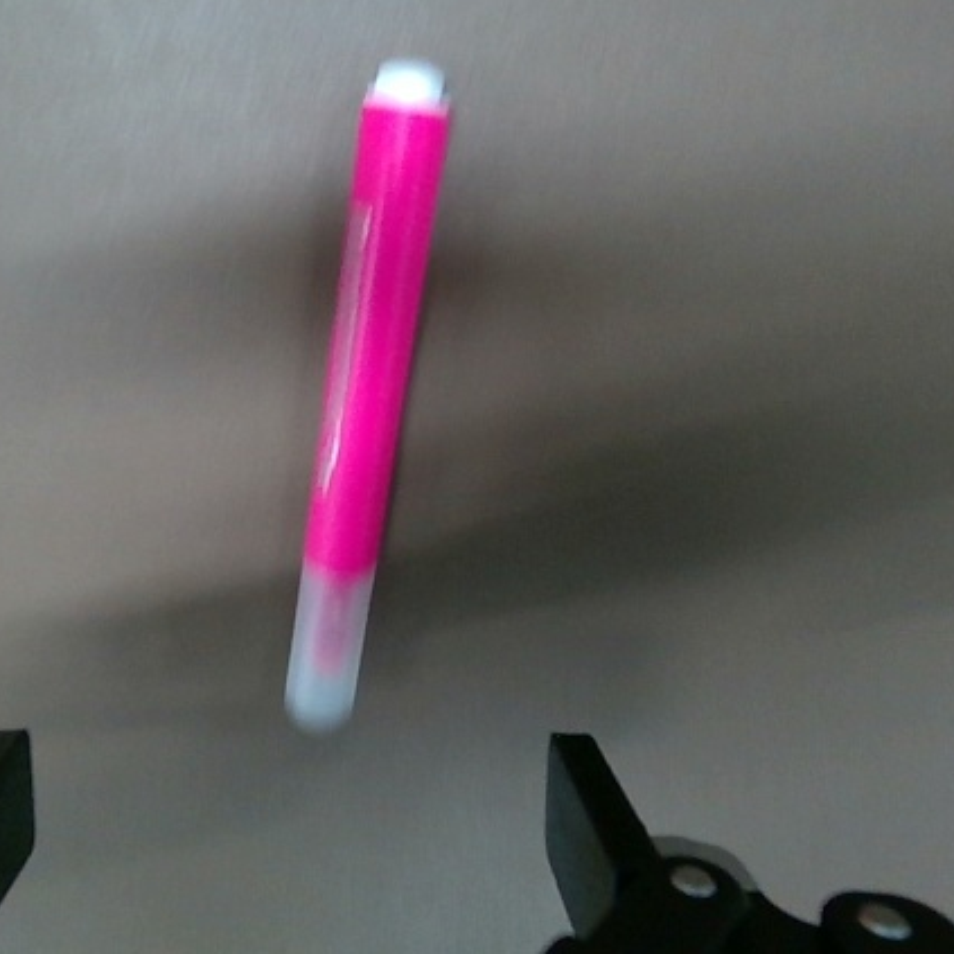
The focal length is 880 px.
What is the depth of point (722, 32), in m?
0.15
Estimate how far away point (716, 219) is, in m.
0.16
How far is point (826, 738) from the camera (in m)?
0.19
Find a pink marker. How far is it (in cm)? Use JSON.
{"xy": [402, 113], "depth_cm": 14.3}
